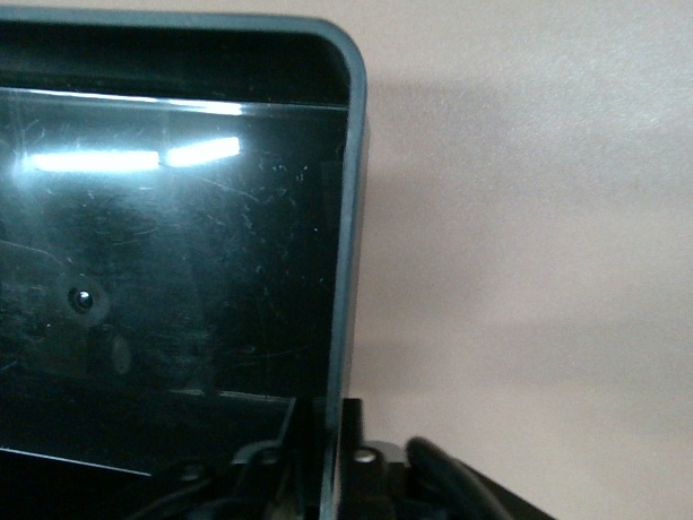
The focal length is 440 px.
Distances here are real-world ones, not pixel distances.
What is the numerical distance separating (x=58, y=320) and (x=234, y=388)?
0.109 meters

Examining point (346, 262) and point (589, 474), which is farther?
point (589, 474)

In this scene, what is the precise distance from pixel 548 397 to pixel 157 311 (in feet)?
0.709

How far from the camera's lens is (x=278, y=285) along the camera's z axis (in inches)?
8.96

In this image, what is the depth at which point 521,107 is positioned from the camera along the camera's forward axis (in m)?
0.199

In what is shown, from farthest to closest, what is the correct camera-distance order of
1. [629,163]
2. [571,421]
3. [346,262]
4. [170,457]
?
[170,457], [571,421], [629,163], [346,262]

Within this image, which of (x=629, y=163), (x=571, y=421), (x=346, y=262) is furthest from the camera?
(x=571, y=421)

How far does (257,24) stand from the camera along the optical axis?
0.102 m

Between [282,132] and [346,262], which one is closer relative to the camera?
[346,262]

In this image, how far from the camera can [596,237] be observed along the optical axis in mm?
207

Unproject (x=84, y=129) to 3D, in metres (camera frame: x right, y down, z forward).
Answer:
(-0.131, -0.065, 0.220)

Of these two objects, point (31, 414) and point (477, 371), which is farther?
point (31, 414)

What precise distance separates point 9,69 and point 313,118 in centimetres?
12.1

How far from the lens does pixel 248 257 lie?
0.226 metres

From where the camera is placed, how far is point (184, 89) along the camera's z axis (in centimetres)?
19.1

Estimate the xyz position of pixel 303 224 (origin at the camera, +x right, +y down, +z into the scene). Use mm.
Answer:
(-21, -18, 217)

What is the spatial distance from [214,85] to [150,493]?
14.4 centimetres

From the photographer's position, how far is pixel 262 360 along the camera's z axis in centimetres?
23.9

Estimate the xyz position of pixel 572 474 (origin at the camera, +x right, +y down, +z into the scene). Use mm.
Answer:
(124, 118, 236)

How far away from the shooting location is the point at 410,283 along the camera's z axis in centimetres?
22.6

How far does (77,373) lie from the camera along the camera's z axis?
255 millimetres

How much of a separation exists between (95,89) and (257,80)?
97mm

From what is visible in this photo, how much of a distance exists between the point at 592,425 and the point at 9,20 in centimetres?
28.6
